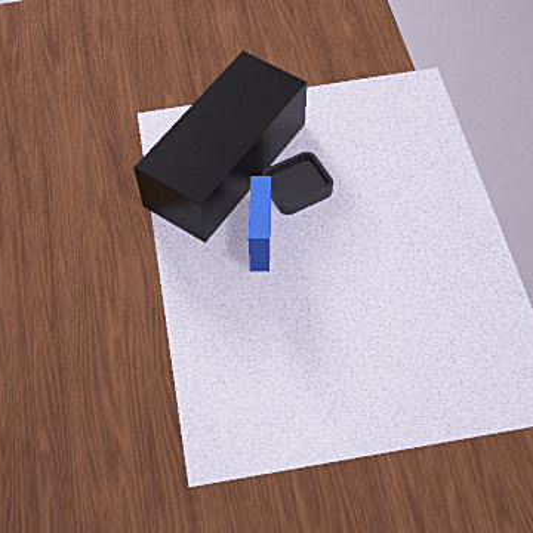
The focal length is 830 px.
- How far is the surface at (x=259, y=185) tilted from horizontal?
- 0 deg
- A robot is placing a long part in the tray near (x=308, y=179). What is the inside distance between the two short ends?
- 6.8 cm
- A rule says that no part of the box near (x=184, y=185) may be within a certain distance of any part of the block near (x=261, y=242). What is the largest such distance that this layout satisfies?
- 2.2 cm
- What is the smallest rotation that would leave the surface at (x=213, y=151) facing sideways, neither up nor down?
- 90 deg
